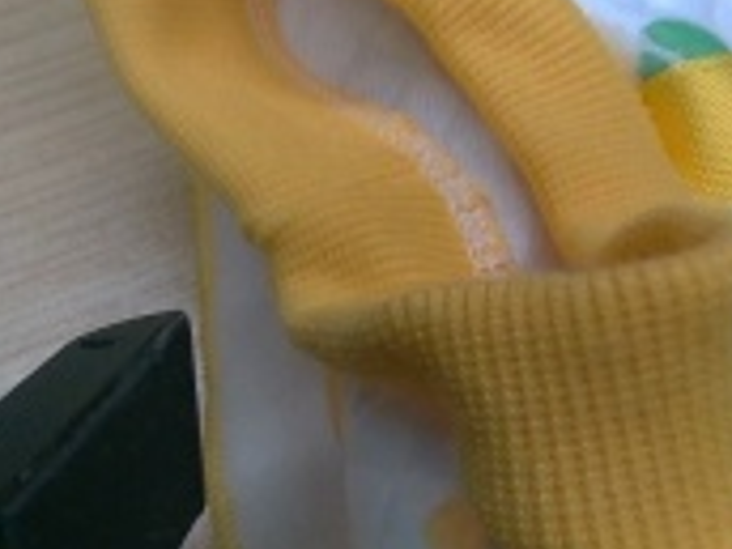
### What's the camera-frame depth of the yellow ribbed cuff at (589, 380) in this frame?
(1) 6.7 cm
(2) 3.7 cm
(1)

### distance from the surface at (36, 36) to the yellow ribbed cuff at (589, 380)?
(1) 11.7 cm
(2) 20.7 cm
(1)

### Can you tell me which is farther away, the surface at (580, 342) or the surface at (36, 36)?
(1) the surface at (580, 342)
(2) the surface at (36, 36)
(2)

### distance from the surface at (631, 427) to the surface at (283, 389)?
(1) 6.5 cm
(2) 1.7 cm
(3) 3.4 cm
(1)

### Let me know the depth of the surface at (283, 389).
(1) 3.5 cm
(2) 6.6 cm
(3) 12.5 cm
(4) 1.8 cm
(3)

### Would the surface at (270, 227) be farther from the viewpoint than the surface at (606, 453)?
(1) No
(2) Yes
(2)

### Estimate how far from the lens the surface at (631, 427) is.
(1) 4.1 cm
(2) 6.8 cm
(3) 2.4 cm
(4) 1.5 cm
(2)

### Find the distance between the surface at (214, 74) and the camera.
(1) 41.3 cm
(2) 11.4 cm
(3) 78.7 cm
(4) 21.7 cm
(2)

